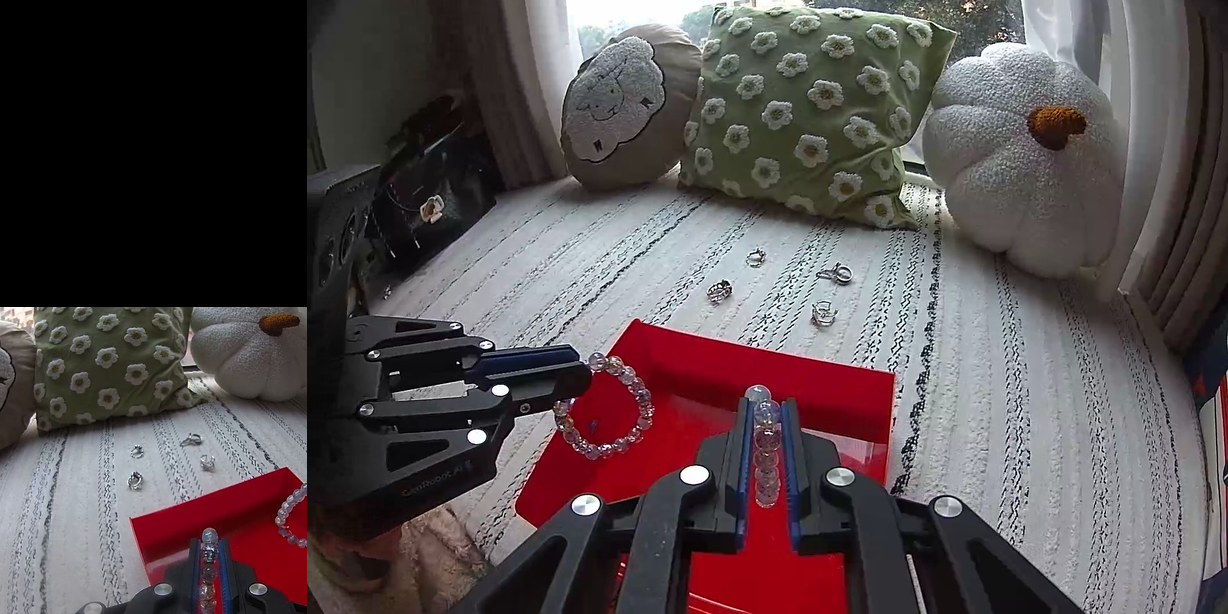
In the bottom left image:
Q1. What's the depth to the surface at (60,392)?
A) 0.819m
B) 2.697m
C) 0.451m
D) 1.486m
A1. C

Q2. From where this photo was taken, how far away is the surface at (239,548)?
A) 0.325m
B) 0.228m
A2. B

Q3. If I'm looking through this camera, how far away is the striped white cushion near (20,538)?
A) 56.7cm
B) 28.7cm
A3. B

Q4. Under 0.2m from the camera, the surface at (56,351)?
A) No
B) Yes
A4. A

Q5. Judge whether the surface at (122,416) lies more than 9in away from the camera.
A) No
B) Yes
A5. B

